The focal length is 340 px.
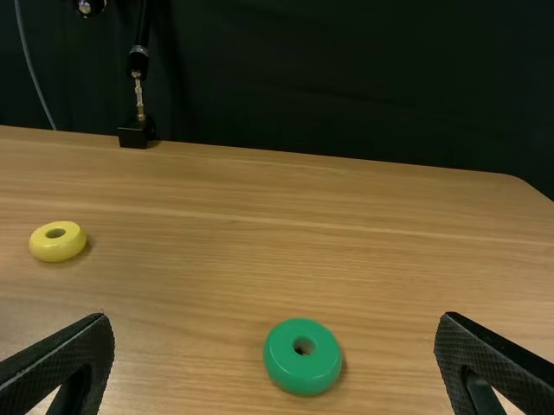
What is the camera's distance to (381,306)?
31.3 cm

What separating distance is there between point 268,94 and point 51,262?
1.580 feet

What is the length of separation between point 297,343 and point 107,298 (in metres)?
0.169

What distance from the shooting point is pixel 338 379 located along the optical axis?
24.7 centimetres

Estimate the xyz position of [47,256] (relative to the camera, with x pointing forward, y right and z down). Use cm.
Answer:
(31.4, -21.2, 4.5)

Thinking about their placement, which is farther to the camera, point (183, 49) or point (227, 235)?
point (183, 49)

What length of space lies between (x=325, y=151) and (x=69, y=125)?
0.539 metres

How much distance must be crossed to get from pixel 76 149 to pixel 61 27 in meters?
0.248

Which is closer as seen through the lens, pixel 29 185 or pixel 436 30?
pixel 29 185

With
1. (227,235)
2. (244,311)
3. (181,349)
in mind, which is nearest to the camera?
(181,349)

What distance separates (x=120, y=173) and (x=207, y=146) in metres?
0.166

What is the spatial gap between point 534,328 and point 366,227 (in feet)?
0.627

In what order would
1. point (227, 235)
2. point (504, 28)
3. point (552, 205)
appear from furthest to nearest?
1. point (504, 28)
2. point (552, 205)
3. point (227, 235)

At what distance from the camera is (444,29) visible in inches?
22.58

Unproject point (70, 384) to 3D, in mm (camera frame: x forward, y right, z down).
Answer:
(83, -50, 44)

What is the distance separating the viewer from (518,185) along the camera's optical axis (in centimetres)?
58.4

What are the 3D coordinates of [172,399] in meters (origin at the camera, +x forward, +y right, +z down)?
(0.224, -0.066, 0.128)

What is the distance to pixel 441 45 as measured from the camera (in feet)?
1.922

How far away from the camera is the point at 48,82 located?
0.657 meters

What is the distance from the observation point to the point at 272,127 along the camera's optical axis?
0.688m

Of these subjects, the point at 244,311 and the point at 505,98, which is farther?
the point at 505,98

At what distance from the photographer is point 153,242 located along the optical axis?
1.190ft

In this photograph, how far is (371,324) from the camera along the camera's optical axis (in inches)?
11.55
